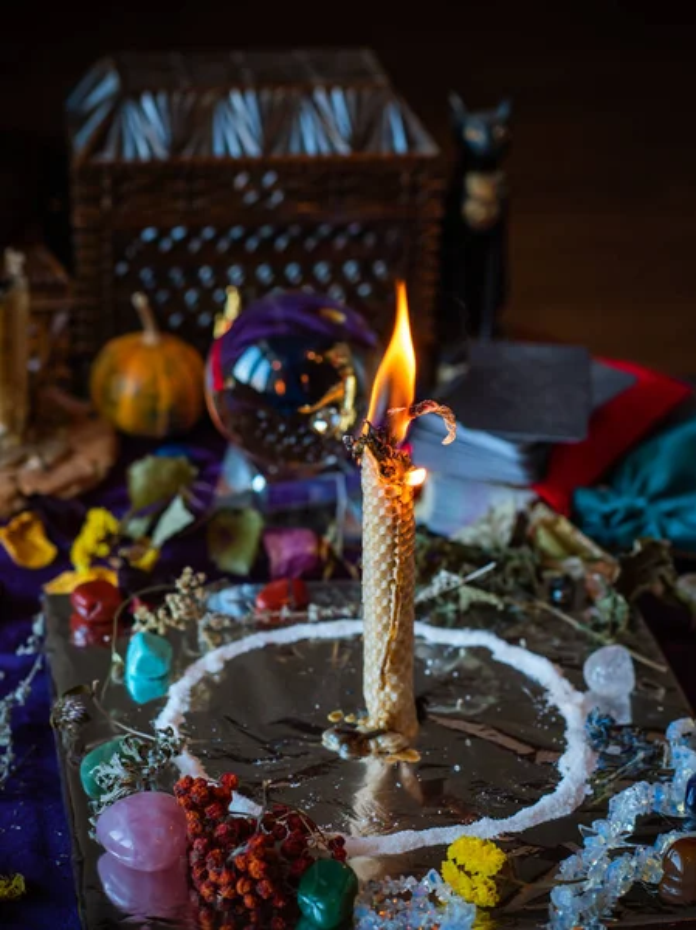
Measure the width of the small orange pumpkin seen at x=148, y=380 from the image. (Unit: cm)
5.9 centimetres.

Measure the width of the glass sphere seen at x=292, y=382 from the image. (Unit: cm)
7.6 centimetres.

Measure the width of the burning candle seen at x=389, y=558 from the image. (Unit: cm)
1.8 centimetres.

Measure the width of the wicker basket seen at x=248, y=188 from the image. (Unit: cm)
19.2 centimetres.

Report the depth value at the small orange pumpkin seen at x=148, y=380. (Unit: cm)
113.2 centimetres.

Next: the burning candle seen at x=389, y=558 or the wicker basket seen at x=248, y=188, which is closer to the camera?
The burning candle.

